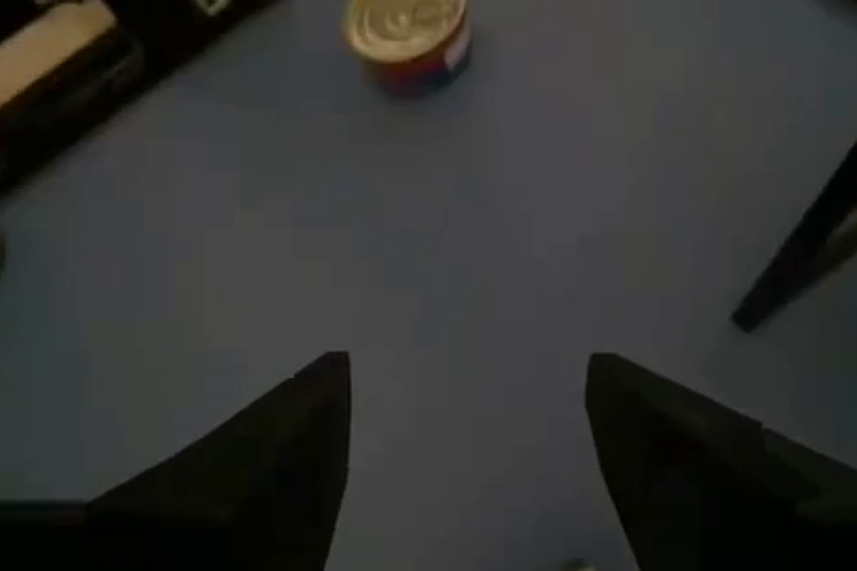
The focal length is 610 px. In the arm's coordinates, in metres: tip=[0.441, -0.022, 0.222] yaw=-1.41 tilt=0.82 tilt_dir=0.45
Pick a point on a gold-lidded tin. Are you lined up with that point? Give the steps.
Gold-lidded tin: pixel (406, 30)
Where the gripper would land if it went straight down: (571, 479)
Gap right in the image ≈ -0.077 m
Gap up in the image ≈ 0.282 m
Image right, in the arm's axes = (cos(yaw), sin(yaw)) = (cos(-1.41), sin(-1.41)) = (0.160, -0.987)
Image up, in the arm's axes = (-sin(yaw), cos(yaw)) = (0.987, 0.160)
Move = gap right × image right + gap up × image up = -0.077 × (0.160, -0.987) + 0.282 × (0.987, 0.160) = (0.266, 0.121) m
Target = tip + move = (0.441, -0.022) + (0.266, 0.121) = (0.707, 0.099) m
Length of the move = √(0.266² + 0.121²) = 0.292 m
Lined up (within 0.02 m)? 0.292 ≥ 0.02, so no
